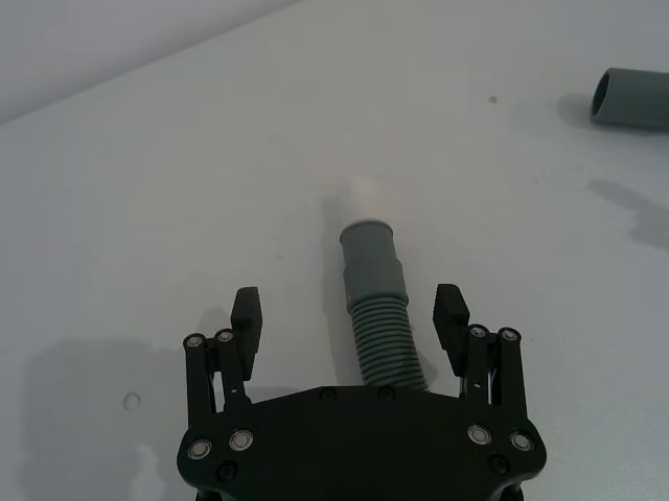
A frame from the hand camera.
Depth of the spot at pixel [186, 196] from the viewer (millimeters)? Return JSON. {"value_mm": 255}
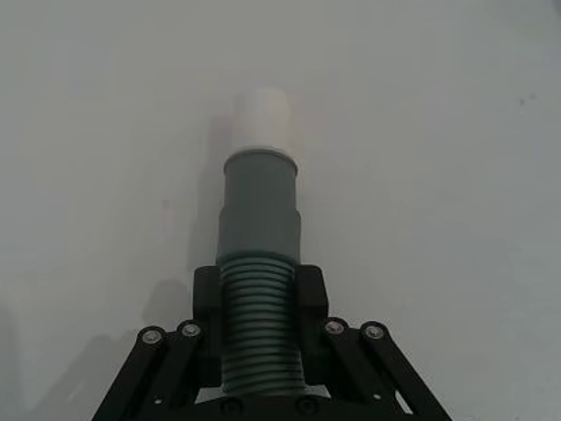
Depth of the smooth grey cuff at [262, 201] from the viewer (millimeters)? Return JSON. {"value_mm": 168}
